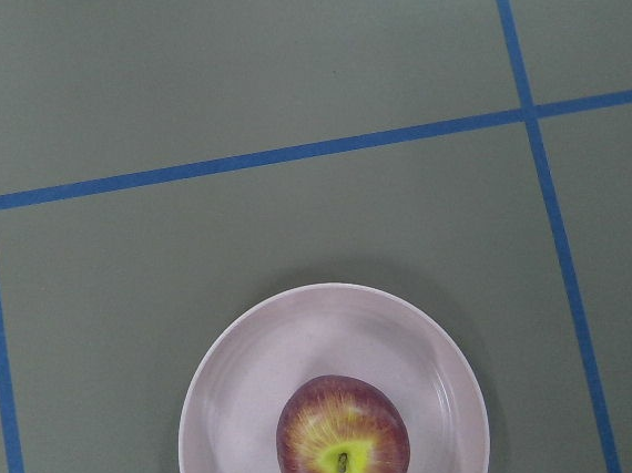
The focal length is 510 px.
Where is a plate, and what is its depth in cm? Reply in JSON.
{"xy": [357, 331], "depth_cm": 35.6}
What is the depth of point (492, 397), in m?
0.363
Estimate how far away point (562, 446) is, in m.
0.362
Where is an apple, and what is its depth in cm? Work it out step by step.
Pixel: (342, 434)
Opposite edges: (277, 430), (406, 430)
Apparent span = 406 - 277 = 129 px
Physical span ≈ 7.3 cm
Distance from the camera = focal length · physical span / apparent span = 510 · 7.3 / 129 = 28.9 cm
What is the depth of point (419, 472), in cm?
35.0
